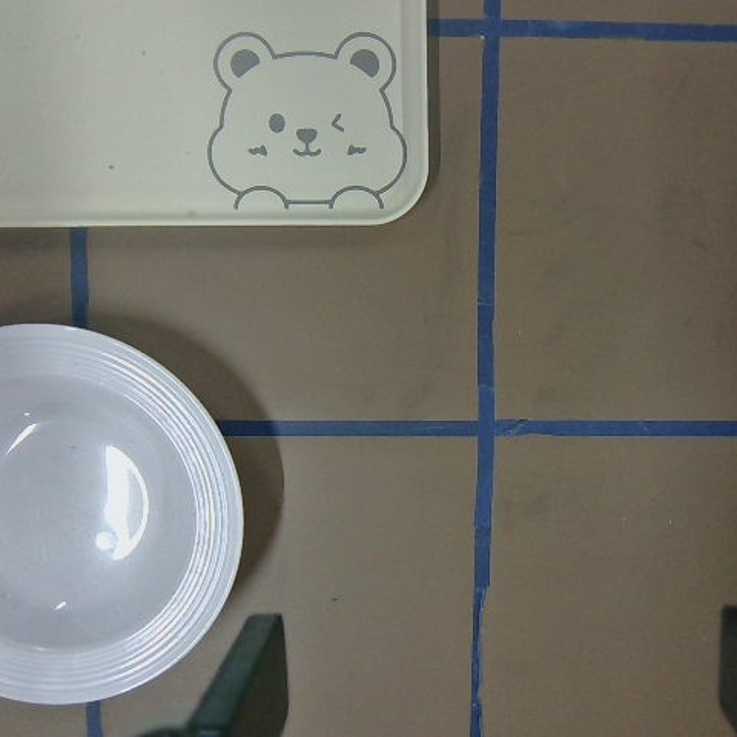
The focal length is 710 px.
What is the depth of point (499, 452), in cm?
44.3
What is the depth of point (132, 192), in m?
0.418
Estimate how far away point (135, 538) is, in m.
0.436
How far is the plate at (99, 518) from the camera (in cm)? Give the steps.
Real size ≈ 21.6 cm
Opposite edges: (96, 335), (96, 699)
Size in the image = 699 − 335 = 364 px
Depth = focal length × real size ÷ size in the image = 710 × 21.6 ÷ 364 = 42.1 cm
